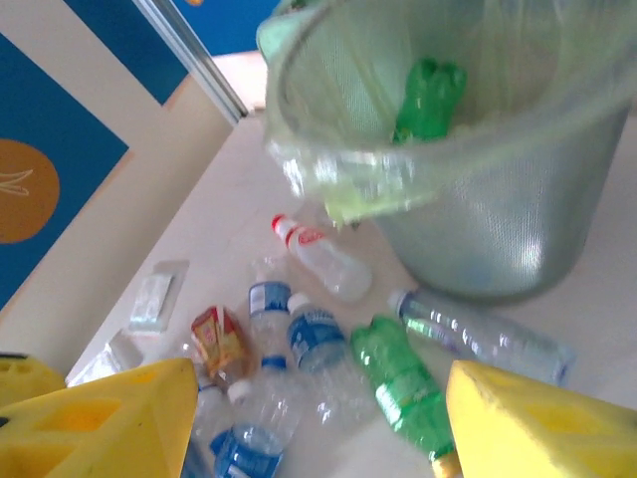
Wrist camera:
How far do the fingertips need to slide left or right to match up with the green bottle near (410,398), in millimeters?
right 84 mm
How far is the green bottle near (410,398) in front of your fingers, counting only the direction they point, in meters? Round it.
0.19 m
